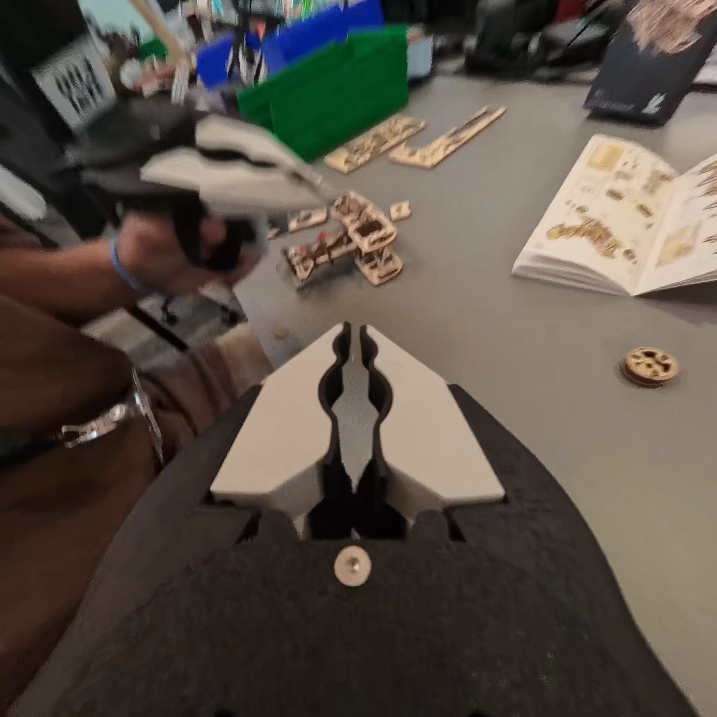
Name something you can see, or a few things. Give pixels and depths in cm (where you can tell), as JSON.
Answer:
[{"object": "small wooden wheel", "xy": [649, 366], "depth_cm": 19.5}, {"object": "open instruction booklet", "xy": [620, 217], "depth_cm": 25.4}, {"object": "black box", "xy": [651, 58], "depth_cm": 32.0}, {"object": "partly built wooden model", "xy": [349, 240]}, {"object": "grey table", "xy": [485, 310], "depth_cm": 26.6}, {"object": "green bin", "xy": [329, 93], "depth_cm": 51.0}]

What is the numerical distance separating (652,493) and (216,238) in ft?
0.95

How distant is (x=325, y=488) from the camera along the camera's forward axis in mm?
73

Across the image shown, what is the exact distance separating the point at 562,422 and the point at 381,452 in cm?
18.1

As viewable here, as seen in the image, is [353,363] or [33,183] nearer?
[353,363]

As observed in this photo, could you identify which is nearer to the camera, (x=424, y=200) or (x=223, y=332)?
(x=424, y=200)

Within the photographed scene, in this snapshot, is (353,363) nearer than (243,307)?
Yes

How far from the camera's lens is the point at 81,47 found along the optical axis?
16.0 centimetres

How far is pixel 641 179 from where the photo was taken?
0.888 ft

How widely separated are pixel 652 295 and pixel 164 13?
4140 millimetres

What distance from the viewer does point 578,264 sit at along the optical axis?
0.784 ft

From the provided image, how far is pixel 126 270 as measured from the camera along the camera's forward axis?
0.797 ft

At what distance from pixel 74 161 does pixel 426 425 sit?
23.6 cm

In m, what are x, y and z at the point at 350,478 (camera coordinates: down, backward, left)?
(0.086, -0.216, 0.006)

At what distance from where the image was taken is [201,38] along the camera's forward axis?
177.5 centimetres

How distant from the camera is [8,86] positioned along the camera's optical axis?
1.04m

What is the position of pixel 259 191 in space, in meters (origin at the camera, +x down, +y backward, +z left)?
(-0.085, -0.152, 0.050)

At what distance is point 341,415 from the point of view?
24.8 cm
